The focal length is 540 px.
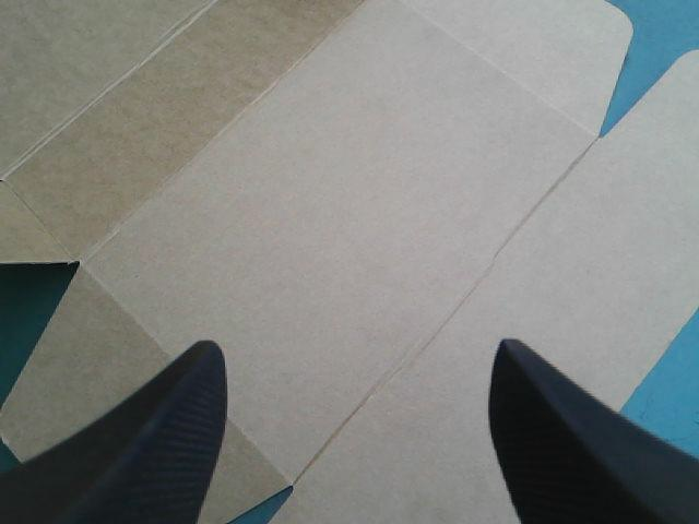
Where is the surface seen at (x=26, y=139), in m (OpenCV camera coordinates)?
(-0.219, -0.066, 0.371)

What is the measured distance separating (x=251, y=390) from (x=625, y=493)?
25.9 cm

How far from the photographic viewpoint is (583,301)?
30.7 centimetres

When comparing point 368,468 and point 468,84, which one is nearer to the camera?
point 368,468

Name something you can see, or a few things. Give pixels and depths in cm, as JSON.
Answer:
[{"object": "flat lid panel", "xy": [360, 218], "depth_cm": 33.4}]

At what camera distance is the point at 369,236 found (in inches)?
12.98

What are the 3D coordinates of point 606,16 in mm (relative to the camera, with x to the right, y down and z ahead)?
(178, -151, 375)

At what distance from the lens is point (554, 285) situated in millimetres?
312

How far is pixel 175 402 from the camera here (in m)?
0.09

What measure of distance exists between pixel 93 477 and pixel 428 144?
30.6 cm

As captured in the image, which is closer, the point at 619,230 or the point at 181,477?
the point at 181,477

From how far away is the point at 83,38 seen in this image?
0.40 m

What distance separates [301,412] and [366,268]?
0.293 feet

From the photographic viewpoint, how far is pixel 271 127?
36.2 centimetres

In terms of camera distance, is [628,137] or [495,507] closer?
[495,507]

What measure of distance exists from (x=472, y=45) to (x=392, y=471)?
278 millimetres

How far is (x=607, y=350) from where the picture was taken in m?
0.30

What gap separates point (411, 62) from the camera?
374 mm
